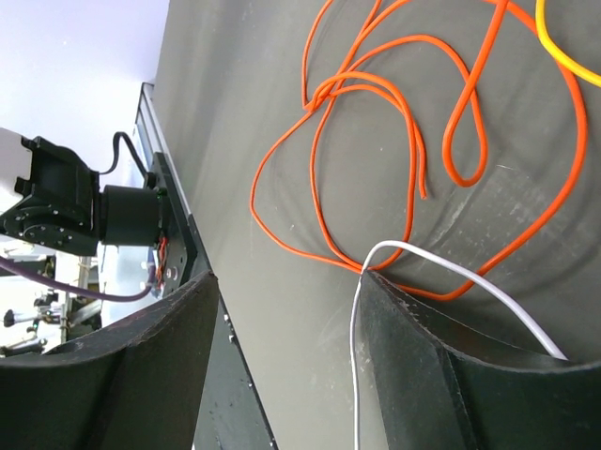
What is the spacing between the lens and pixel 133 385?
0.07m

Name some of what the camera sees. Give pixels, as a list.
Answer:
- white cable (448, 263)

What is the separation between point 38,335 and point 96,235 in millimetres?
2766

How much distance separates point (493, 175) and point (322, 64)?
113 millimetres

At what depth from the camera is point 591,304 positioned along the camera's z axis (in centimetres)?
8.9

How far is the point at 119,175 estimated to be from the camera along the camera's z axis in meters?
0.68

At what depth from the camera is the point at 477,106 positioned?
0.12 metres

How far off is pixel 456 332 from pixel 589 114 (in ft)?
0.21

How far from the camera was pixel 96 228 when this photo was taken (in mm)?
346

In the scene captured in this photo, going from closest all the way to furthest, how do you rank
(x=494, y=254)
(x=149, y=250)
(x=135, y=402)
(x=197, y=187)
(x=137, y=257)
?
(x=135, y=402) < (x=494, y=254) < (x=197, y=187) < (x=149, y=250) < (x=137, y=257)

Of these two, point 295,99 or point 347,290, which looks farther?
point 295,99

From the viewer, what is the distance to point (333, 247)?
171 mm

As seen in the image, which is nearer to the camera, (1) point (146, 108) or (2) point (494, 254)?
(2) point (494, 254)

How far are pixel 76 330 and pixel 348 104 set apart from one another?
3.06m

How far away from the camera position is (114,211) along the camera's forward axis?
0.36 metres

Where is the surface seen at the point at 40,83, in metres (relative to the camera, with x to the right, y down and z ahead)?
(-0.387, -0.215, 0.542)

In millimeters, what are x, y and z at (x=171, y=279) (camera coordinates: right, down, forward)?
(-126, 51, 359)

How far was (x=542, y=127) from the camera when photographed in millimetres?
100
